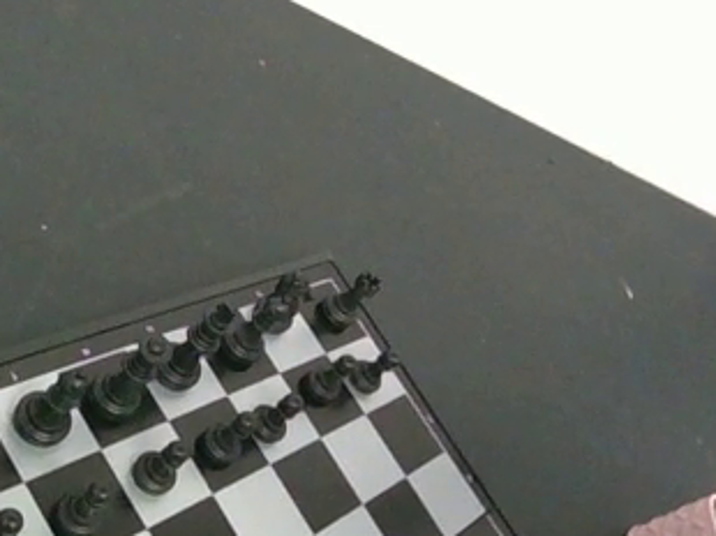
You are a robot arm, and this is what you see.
- The spot at column 239, row 313 vs the chessmen at column 49, row 412: is the first one farther from the camera?
- Yep
- The spot at column 306, row 444 vs the spot at column 465, row 139: is the first one farther from the camera?
- Nope
- The spot at column 421, row 340 vs the spot at column 675, row 8: is the first one farther from the camera?
- Nope
